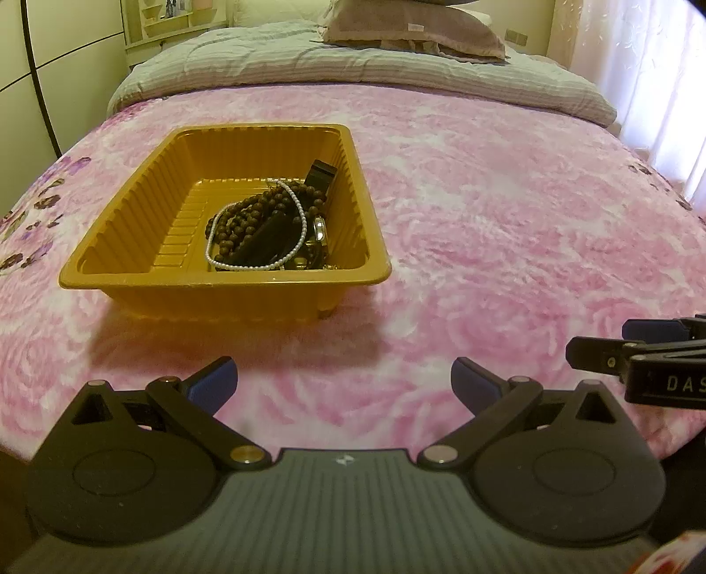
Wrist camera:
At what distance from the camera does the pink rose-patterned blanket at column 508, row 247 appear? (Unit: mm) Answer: About 307 mm.
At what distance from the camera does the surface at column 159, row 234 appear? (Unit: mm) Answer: About 270 mm.
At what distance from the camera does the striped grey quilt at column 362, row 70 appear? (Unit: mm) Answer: About 657 mm.
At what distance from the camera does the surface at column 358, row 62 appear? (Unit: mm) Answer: About 646 mm.
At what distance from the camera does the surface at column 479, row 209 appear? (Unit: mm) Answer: About 354 mm.
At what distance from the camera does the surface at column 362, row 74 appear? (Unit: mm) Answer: About 667 mm.
